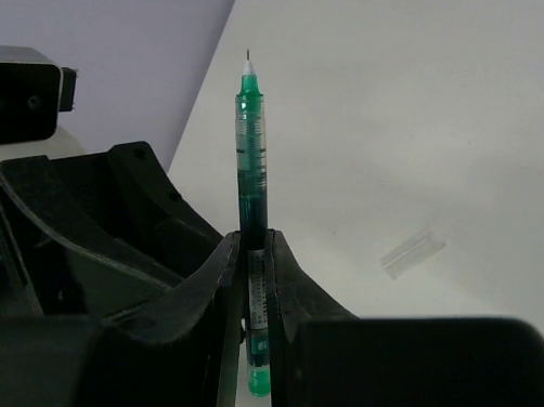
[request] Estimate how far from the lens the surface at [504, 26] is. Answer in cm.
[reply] 27.1
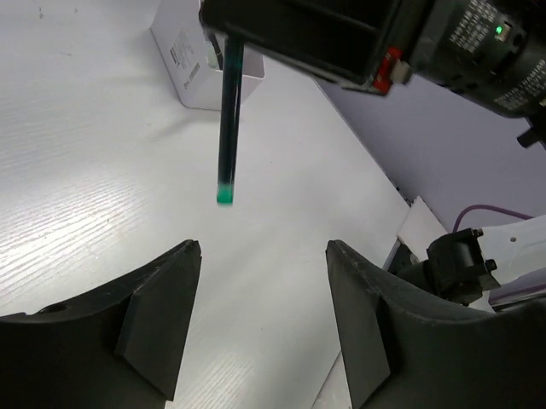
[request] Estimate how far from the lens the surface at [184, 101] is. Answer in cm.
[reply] 42.1
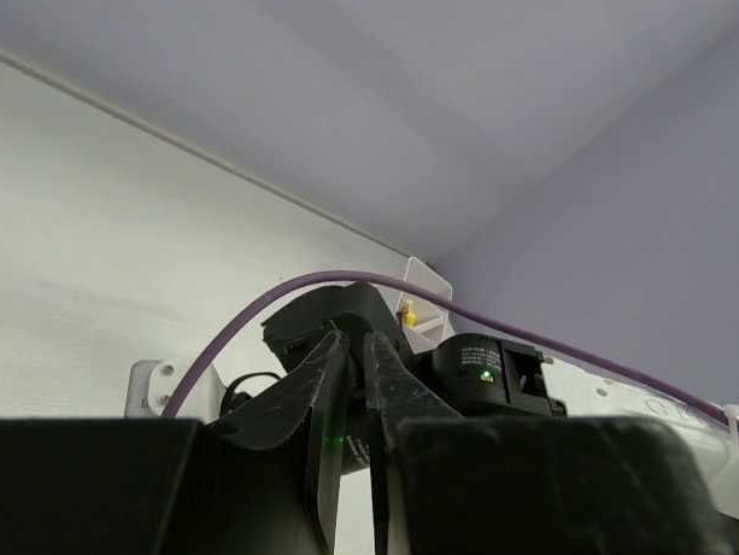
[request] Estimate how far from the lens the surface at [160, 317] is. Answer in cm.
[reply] 46.8
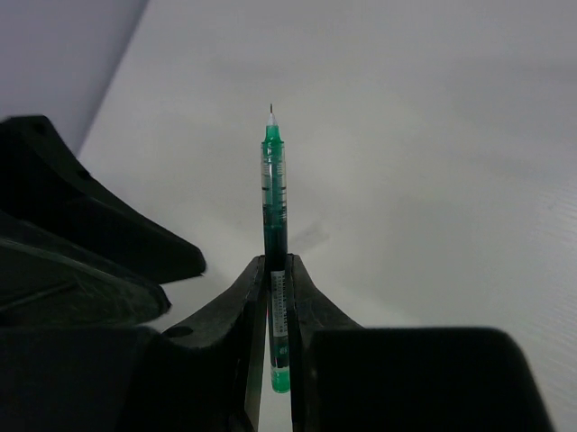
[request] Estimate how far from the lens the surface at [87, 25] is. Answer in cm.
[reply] 57.2
